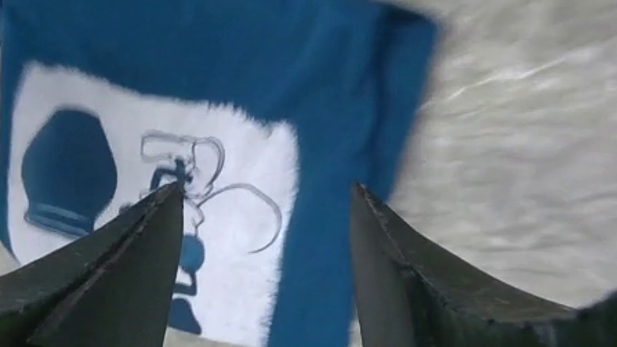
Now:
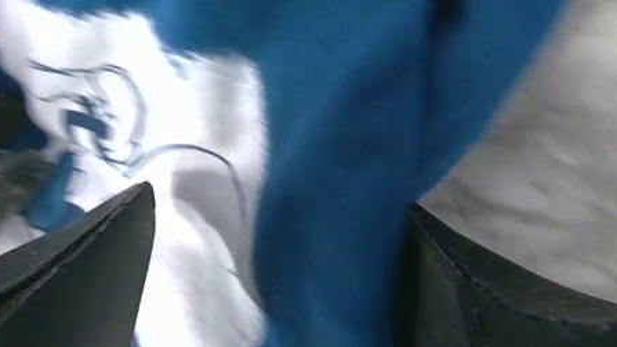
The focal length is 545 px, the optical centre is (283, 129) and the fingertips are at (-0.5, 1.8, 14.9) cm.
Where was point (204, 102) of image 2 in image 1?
[262, 158]
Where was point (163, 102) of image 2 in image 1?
[235, 158]
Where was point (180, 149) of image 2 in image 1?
[240, 188]
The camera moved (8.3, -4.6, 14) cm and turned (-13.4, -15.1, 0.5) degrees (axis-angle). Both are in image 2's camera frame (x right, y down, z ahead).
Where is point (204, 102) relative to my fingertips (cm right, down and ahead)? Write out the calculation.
Match in image 1: (262, 158)
Lens distortion: small
Corrected for the turn = (262, 158) rotated by (13.4, 15.1, -0.5) degrees = (409, 27)
Disparity in x = 409 − 204 = 205 px
Pixels from centre = 409 − 283 = 126 px
Depth = (focal length × move right − pixels from centre × move ahead) ÷ disparity = (545 × 8.3 − 126 × 14) ÷ 205 = (4523.5 − 1764) ÷ 205 = 2759.5 ÷ 205 = 13.5 cm
Right of the camera = (x − centre x) × depth ÷ focal length = (204 − 283) × 13.5 ÷ 545 = -2.0 cm
Down from the camera = (y − centre y) × depth ÷ focal length = (102 − 129) × 13.5 ÷ 545 = -0.7 cm
From the fingertips = (right, down, depth) − fingertips = (-2.0, -0.7, 13.5) − (-0.5, 1.8, 14.9) = (-1.5, -2.5, -1.4) cm
Is that point where the fingertips would close? no
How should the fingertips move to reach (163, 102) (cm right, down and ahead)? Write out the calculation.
Match in image 1: (235, 158)
Lens distortion: small
Corrected for the turn = (235, 158) rotated by (13.4, 15.1, -0.5) degrees = (380, 28)
Disparity in x = 380 − 163 = 217 px
Pixels from centre = 380 − 283 = 97 px
Depth = (focal length × move right − pixels from centre × move ahead) ÷ disparity = (545 × 8.3 − 97 × 14) ÷ 217 = (4523.5 − 1358) ÷ 217 = 3165.5 ÷ 217 = 14.6 cm
Right of the camera = (x − centre x) × depth ÷ focal length = (163 − 283) × 14.6 ÷ 545 = -3.2 cm
Down from the camera = (y − centre y) × depth ÷ focal length = (102 − 129) × 14.6 ÷ 545 = -0.7 cm
From the fingertips = (right, down, depth) − fingertips = (-3.2, -0.7, 14.6) − (-0.5, 1.8, 14.9) = (-2.7, -2.5, -0.3) cm
Is that point where the fingertips would close? no
